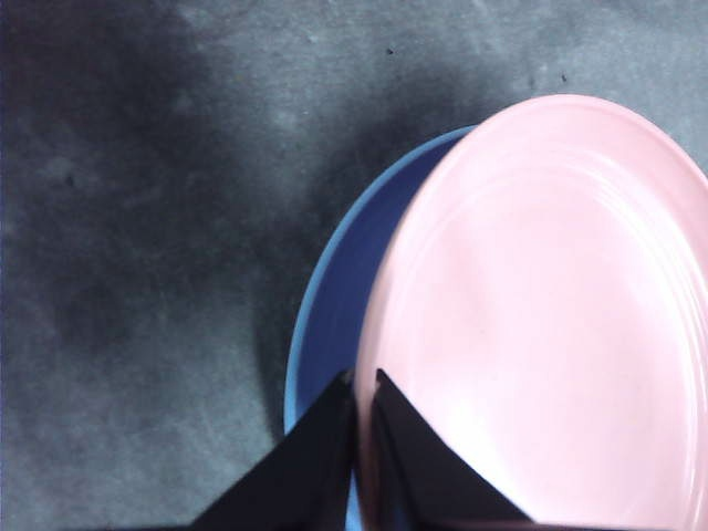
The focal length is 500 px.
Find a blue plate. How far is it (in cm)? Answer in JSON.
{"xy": [347, 270], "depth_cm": 18.1}
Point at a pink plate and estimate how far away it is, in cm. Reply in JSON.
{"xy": [537, 314], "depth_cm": 15.2}
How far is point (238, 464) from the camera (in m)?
0.165
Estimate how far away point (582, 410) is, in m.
0.159
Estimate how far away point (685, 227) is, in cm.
20.3
